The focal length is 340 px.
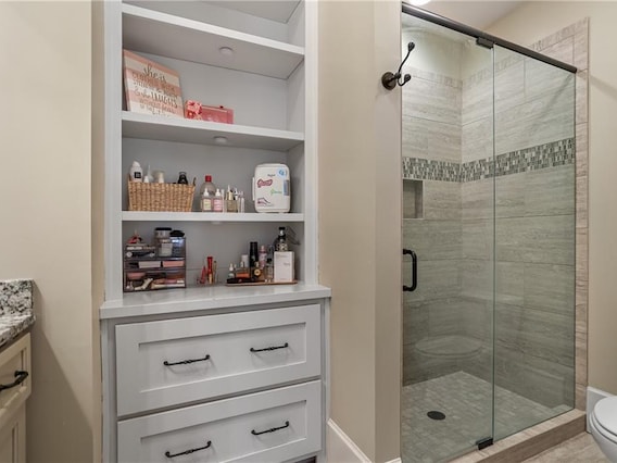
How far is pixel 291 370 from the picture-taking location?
5.07 ft

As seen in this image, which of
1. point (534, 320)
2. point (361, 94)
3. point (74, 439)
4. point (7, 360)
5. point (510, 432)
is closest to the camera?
point (7, 360)

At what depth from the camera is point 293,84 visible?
6.36 feet

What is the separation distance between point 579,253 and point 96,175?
2362 millimetres

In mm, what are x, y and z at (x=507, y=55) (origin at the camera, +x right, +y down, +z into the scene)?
(1102, -969, 1829)

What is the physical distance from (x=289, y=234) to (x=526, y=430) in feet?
5.21

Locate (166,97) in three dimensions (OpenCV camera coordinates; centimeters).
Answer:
(-69, -66, 169)

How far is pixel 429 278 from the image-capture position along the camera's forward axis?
1839mm

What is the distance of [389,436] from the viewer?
1.31m

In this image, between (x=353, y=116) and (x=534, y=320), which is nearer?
(x=353, y=116)

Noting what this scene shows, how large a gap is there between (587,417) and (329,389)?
146cm

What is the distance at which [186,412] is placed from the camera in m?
1.38

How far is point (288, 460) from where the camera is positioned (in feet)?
5.00

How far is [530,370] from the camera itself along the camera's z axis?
6.50 ft

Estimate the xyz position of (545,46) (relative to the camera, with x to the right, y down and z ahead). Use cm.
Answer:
(144, -113, 200)

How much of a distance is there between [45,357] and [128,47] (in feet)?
4.70

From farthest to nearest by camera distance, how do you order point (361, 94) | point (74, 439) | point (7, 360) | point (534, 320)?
point (534, 320)
point (361, 94)
point (74, 439)
point (7, 360)

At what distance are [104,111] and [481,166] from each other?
1.94m

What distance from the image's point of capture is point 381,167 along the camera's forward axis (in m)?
1.28

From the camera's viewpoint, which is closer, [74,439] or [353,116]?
[74,439]

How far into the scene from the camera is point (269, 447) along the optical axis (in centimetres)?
150

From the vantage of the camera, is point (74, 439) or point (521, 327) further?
point (521, 327)

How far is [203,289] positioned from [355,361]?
2.65 ft
